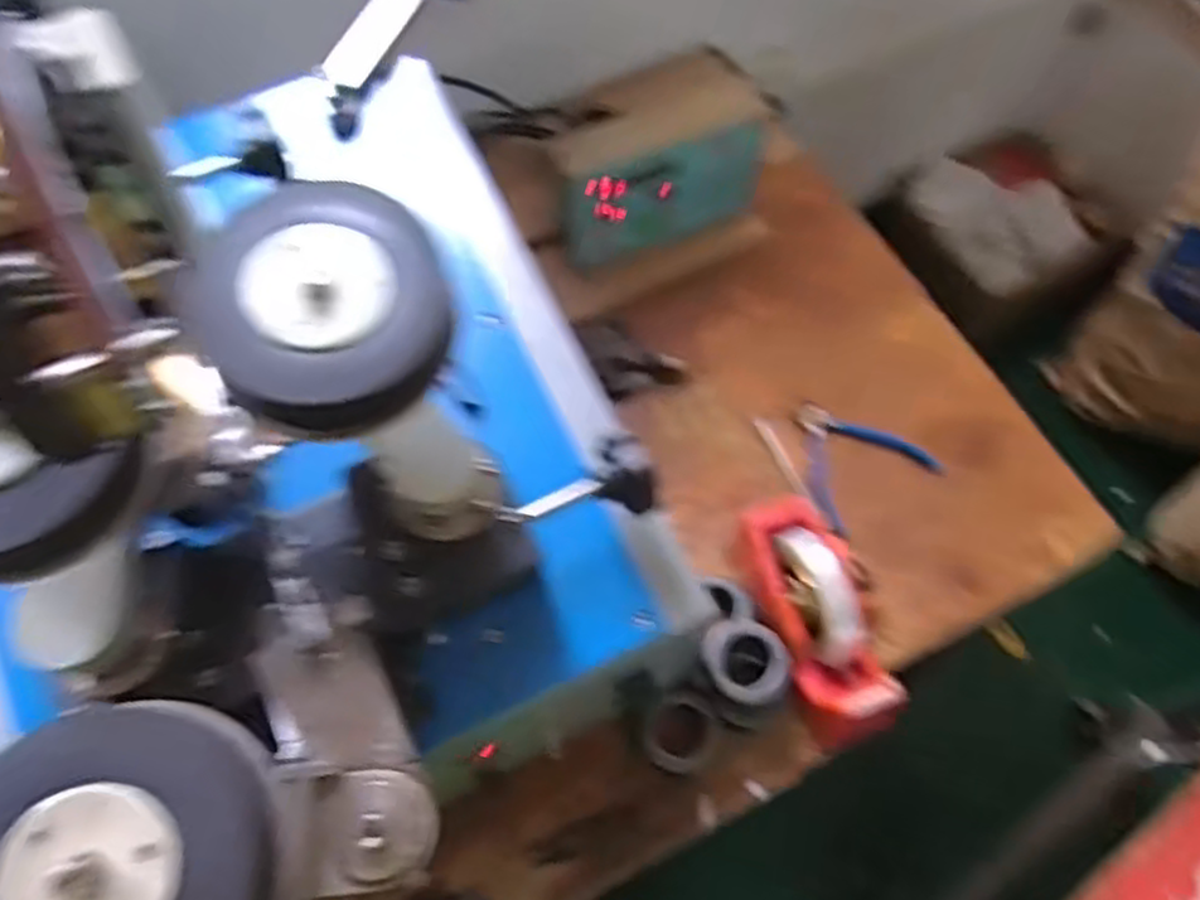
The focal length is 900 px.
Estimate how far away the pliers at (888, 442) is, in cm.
90.6
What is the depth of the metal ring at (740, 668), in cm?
76.3
